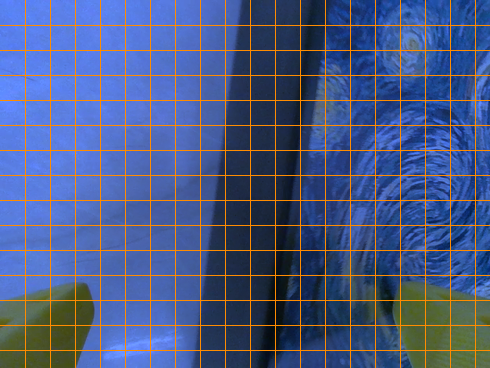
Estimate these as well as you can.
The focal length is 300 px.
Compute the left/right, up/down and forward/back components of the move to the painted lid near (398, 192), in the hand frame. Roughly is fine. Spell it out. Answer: Right five centimetres / up three centimetres / forward two centimetres.
